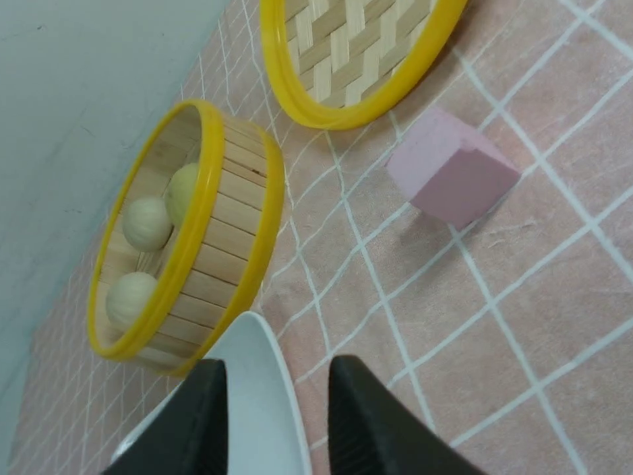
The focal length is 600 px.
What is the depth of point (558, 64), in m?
0.251
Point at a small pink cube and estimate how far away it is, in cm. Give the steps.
Pixel: (453, 173)
Edges: (409, 130), (488, 209)
Size in pixels = √((488 − 409)² + (209 − 130)²) = 112 px
Actual size ≈ 4.8 cm
Distance from the camera = focal length × actual size ÷ size in pixels = 600 × 4.8 ÷ 112 = 25.7 cm
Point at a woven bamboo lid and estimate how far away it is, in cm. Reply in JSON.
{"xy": [341, 43], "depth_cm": 40.8}
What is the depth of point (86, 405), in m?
0.683
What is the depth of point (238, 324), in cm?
37.1
